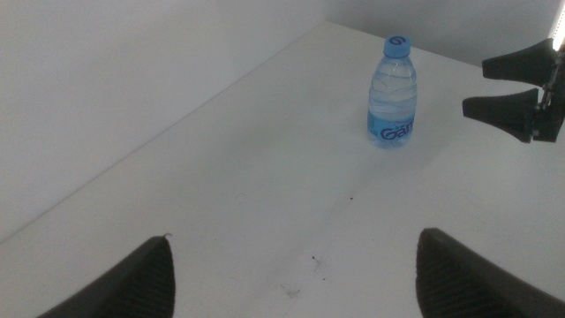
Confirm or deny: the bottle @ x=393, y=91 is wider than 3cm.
Yep
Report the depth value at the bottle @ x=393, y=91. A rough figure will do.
51cm
